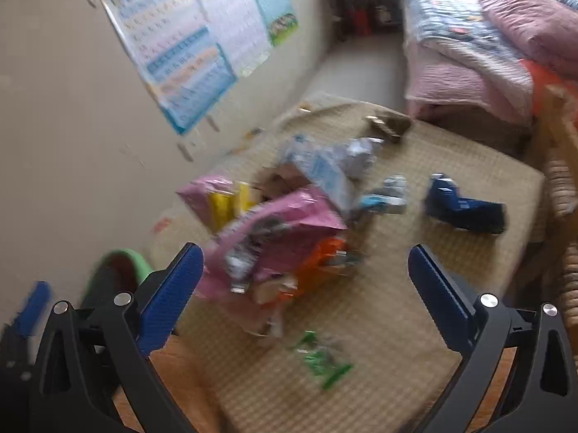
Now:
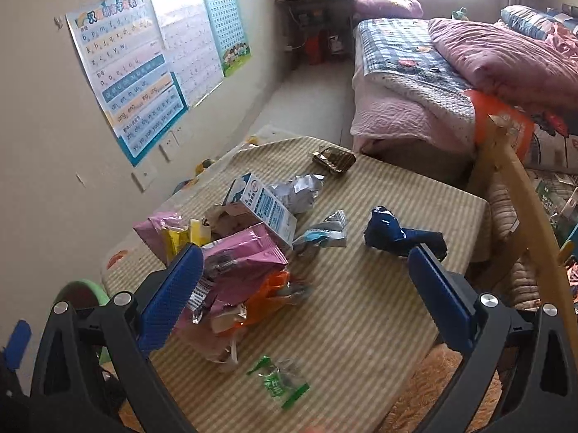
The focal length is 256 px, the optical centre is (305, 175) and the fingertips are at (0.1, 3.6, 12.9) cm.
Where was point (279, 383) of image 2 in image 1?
[322, 361]
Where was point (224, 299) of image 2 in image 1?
[271, 267]
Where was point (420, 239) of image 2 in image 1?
[482, 210]
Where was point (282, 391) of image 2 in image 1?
[324, 370]
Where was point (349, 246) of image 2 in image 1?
[406, 215]
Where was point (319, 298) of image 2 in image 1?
[373, 270]
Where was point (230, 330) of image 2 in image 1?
[274, 301]
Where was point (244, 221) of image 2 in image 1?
[297, 183]
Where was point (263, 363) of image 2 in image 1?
[307, 338]
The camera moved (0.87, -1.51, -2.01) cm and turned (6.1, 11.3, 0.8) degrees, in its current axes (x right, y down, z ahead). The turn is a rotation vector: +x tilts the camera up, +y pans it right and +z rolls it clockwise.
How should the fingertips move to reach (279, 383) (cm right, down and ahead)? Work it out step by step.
Same point in image 1: (322, 361)
Lens distortion: too large to triangulate
Depth ≈ 20.0 cm
Right of the camera ≈ -2.8 cm
Down from the camera ≈ 21.7 cm
From the fingertips = (right, down, depth) - fingertips = (-2.8, 21.7, 20.0) - (0.1, 3.6, 12.9) = (-2.9, 18.1, 7.1) cm
Between the fingers? no
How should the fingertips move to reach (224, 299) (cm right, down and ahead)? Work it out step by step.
Same point in image 1: (271, 267)
Lens distortion: too large to triangulate
Depth ≈ 22.1 cm
Right of the camera ≈ -7.9 cm
Down from the camera ≈ 12.2 cm
From the fingertips = (right, down, depth) - fingertips = (-7.9, 12.2, 22.1) - (0.1, 3.6, 12.9) = (-8.0, 8.6, 9.2) cm
Between the fingers? no
